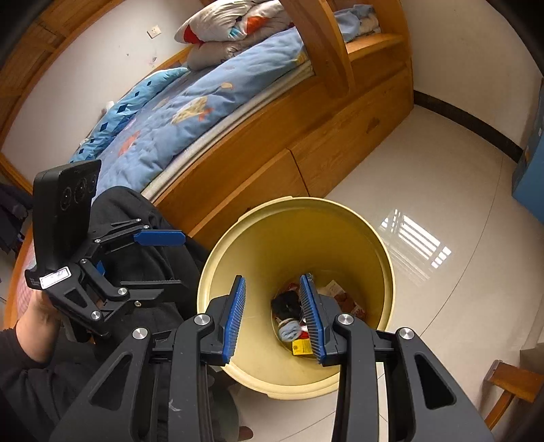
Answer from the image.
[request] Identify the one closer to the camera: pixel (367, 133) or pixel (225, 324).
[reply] pixel (225, 324)
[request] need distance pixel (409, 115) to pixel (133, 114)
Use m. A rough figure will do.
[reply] I'd say 1.58 m.
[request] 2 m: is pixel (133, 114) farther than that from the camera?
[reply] No.
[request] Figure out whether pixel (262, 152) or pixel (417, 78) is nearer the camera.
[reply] Pixel (262, 152) is the nearer one.
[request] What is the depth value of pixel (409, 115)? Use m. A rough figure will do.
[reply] Depth: 0.66 m.
